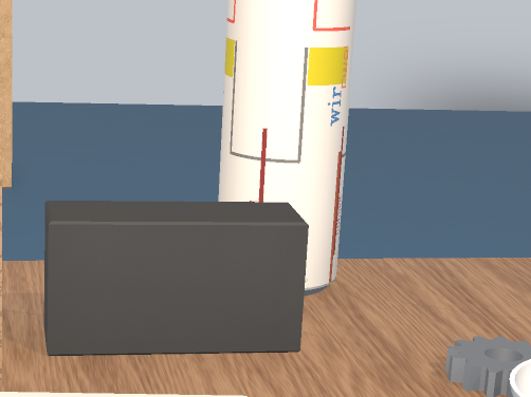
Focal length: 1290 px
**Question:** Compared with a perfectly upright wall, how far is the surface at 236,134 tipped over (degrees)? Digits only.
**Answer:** 0

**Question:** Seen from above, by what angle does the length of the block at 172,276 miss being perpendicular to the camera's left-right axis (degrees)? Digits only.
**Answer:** 78

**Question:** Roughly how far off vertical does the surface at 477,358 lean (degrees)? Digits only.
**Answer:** 90

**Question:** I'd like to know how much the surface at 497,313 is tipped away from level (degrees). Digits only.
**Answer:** 0

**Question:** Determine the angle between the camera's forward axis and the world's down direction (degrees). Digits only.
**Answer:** 77

